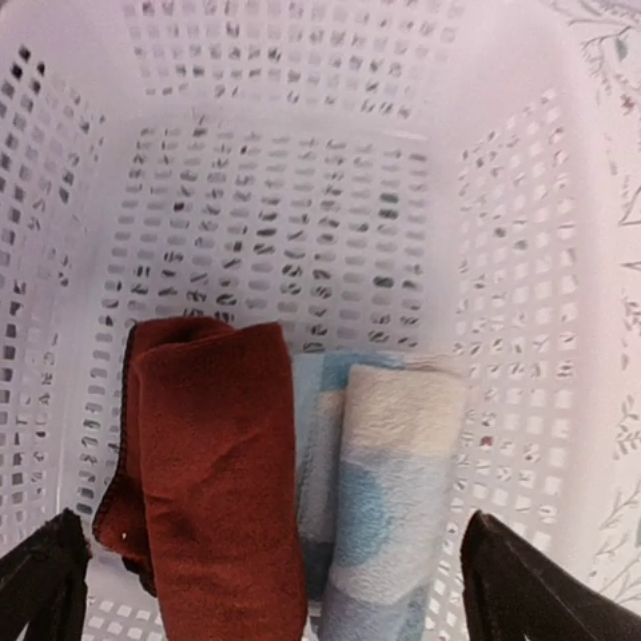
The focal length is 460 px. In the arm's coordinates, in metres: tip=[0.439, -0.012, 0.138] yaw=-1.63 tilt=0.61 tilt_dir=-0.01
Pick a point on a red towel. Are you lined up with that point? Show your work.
Red towel: at (198, 506)
Going straight down, the gripper lands at: (281, 481)
Gap right in the picture: about -0.031 m
Gap up in the picture: about -0.011 m
Picture right, in the arm's axes = (cos(yaw), sin(yaw)) = (cos(-1.63), sin(-1.63)) = (-0.059, -0.998)
Picture up, in the arm's axes = (-sin(yaw), cos(yaw)) = (0.998, -0.059)
Move = gap right * picture right + gap up * picture up = -0.031 * (-0.059, -0.998) + (-0.011) * (0.998, -0.059) = (-0.009, 0.032) m
Goal = tip + move = (0.439, -0.012) + (-0.009, 0.032) = (0.430, 0.020) m
Length of the move = sqrt((-0.009)^2 + 0.032^2) = 0.033 m
Lined up (within 0.02 m)? 0.033 >= 0.02, so no
